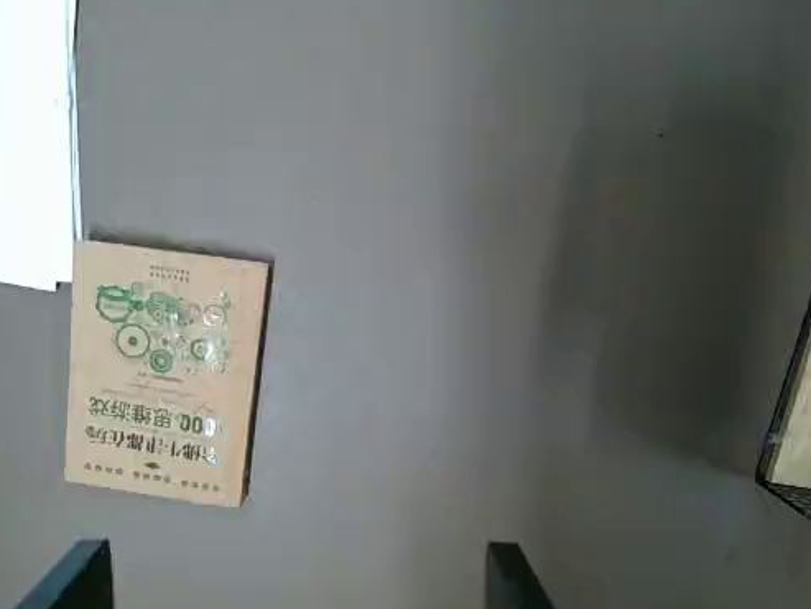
Please tell me the depth of the book as seen from the camera.
A. 56.7 centimetres
B. 116.4 centimetres
A.
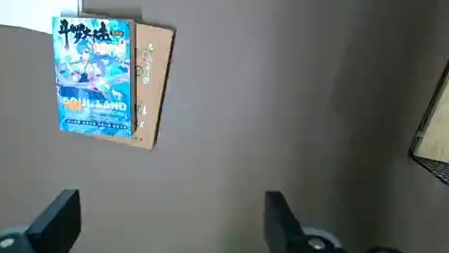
Please tell me the depth of the book at column 93, row 48 as seen from the camera.
A. 87.9 centimetres
B. 33.6 centimetres
C. 54.3 centimetres
C.
